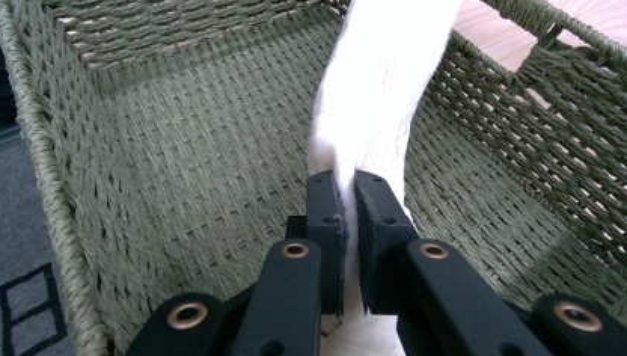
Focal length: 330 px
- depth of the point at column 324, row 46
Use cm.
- About 33.3cm
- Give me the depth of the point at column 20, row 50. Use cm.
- About 15.0cm
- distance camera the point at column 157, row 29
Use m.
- About 0.296m
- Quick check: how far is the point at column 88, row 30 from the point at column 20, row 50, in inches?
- About 5.6in
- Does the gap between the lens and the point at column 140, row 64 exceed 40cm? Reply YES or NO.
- NO
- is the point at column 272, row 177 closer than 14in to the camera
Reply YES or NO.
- YES
